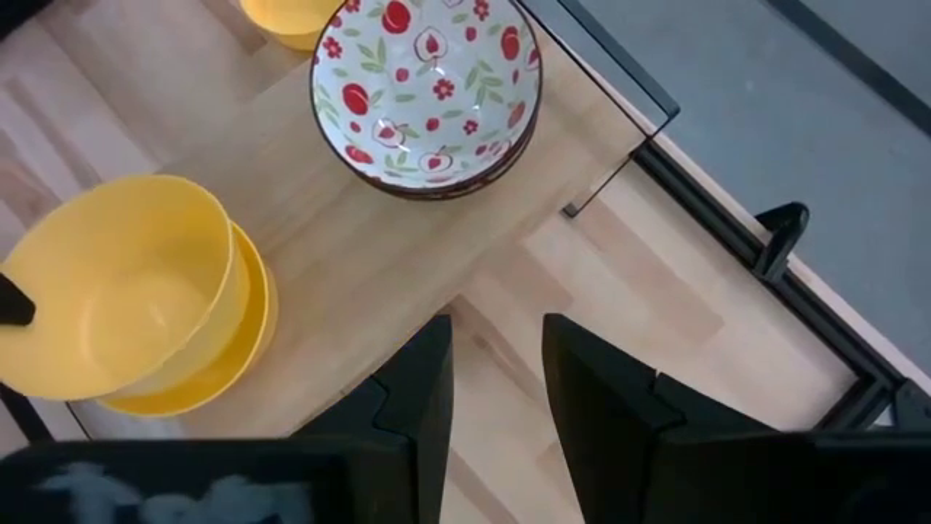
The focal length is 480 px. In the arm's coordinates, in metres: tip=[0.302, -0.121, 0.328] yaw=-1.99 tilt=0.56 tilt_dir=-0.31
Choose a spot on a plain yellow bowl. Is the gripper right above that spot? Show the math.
Plain yellow bowl: pixel (127, 267)
Spot straight below the gripper: (500, 352)
Gap right in the image ≈ -0.217 m
Gap up in the image ≈ 0.045 m
Image right, in the arm's axes = (cos(yaw), sin(yaw)) = (cos(-1.99), sin(-1.99)) = (-0.407, -0.913)
Image up, in the arm's axes = (-sin(yaw), cos(yaw)) = (0.913, -0.407)
Move = gap right · image right + gap up · image up = -0.217 · (-0.407, -0.913) + 0.045 · (0.913, -0.407) = (0.129, 0.180) m
Goal = tip + move = (0.302, -0.121) + (0.129, 0.180) = (0.431, 0.059) m
Length of the move = √(0.129² + 0.180²) = 0.221 m
Lined up (within 0.02 m)? 0.221 ≥ 0.02, so no
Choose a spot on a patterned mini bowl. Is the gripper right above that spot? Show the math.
Patterned mini bowl: pixel (428, 72)
Spot straight below the gripper: (500, 352)
Gap right in the image ≈ -0.042 m
Gap up in the image ≈ 0.164 m
Image right, in the arm's axes = (cos(yaw), sin(yaw)) = (cos(-1.99), sin(-1.99)) = (-0.407, -0.913)
Image up, in the arm's axes = (-sin(yaw), cos(yaw)) = (0.913, -0.407)
Move = gap right · image right + gap up · image up = -0.042 · (-0.407, -0.913) + 0.164 · (0.913, -0.407) = (0.167, -0.028) m
Goal = tip + move = (0.302, -0.121) + (0.167, -0.028) = (0.469, -0.149) m
Length of the move = √(0.167² + (-0.028)²) = 0.169 m
Lined up (within 0.02 m)? 0.169 ≥ 0.02, so no
